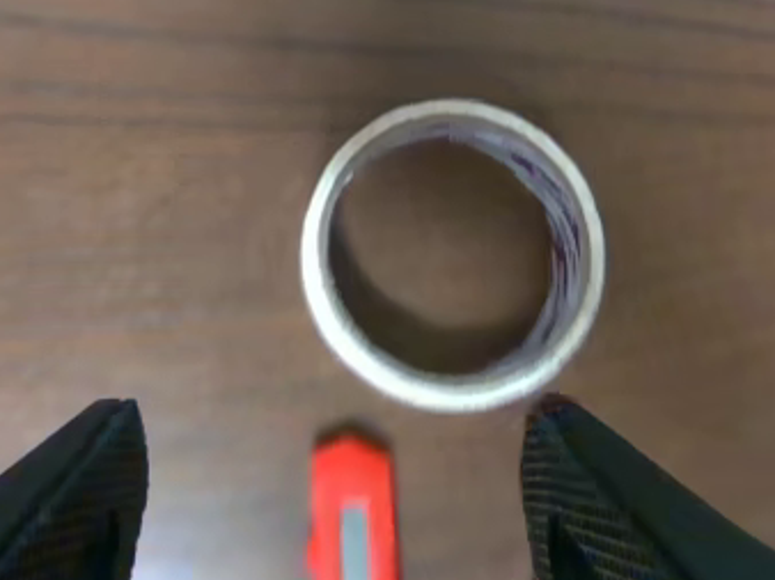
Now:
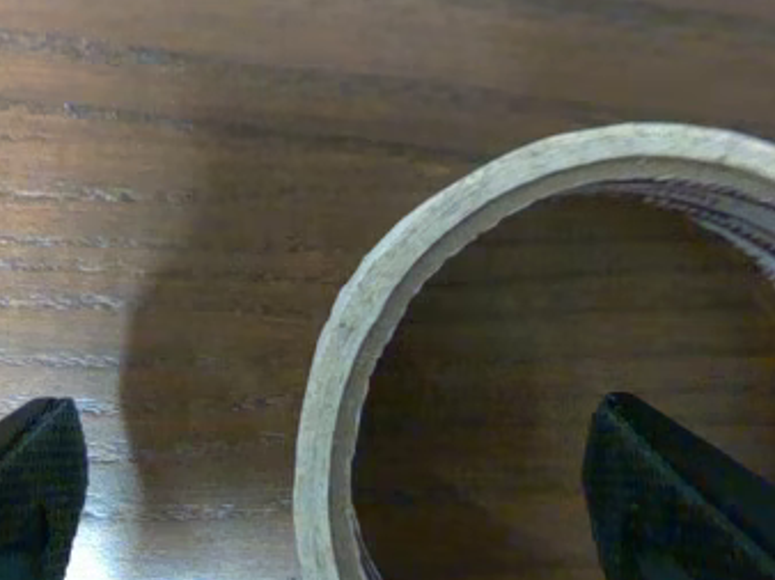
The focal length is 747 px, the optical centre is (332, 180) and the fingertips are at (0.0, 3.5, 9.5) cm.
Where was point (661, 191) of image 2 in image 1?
[449, 134]
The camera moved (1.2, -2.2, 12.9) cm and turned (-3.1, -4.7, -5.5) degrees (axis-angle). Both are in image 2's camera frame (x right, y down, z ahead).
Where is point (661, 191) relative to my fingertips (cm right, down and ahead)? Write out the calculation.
In image 1: (449, 134)
Lens distortion: small
Corrected for the turn = (449, 134) rotated by (3.1, 4.7, 5.5) degrees = (519, 107)
Shift in x = 519 − 661 = -142 px
Pixels from centre = 519 − 332 = 187 px
Depth = (focal length × move right − pixels from centre × move ahead) ÷ shift = (747 × 1.2 − 187 × 12.9) ÷ (-142) = (896.4 − 2412.3) ÷ (-142) = -1515.9 ÷ (-142) = 10.7 cm
Right of the camera = (x − centre x) × depth ÷ focal length = (661 − 332) × 10.7 ÷ 747 = 4.7 cm
Down from the camera = (y − centre y) × depth ÷ focal length = (191 − 180) × 10.7 ÷ 747 = 0.2 cm
From the fingertips = (right, down, depth) − fingertips = (4.7, 0.2, 10.7) − (0.0, 3.5, 9.5) = (4.7, -3.3, 1.2) cm
Between the fingers? no
